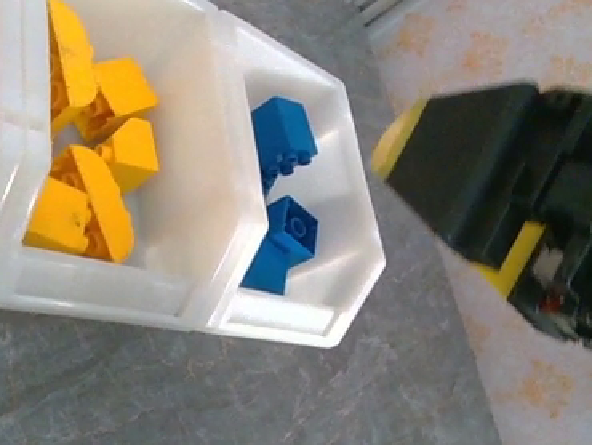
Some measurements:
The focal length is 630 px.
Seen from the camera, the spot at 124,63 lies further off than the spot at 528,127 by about 13.5 centimetres.
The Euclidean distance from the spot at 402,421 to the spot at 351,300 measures 14.6 centimetres.
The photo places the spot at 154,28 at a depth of 35.7 centimetres.
